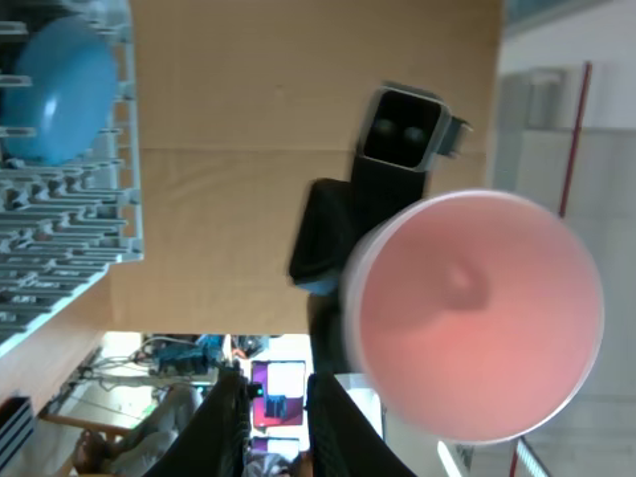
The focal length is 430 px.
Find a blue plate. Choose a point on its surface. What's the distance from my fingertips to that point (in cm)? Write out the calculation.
Where the fingertips would meet: pixel (273, 391), depth ≈ 9.5 cm
Blue plate: pixel (66, 60), depth ≈ 49.4 cm
Ahead = object depth − fingertip depth = 49.4 − 9.5 = 39.9 cm
Right of the fingertips ≈ -24.3 cm
Down from the fingertips ≈ -24.1 cm
Distance = √(ahead² + right² + down²) = √(39.9² + (-24.3)² + (-24.1)²) = 52.6 cm
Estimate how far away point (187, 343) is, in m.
3.324
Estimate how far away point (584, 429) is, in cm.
302.5
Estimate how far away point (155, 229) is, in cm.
89.5
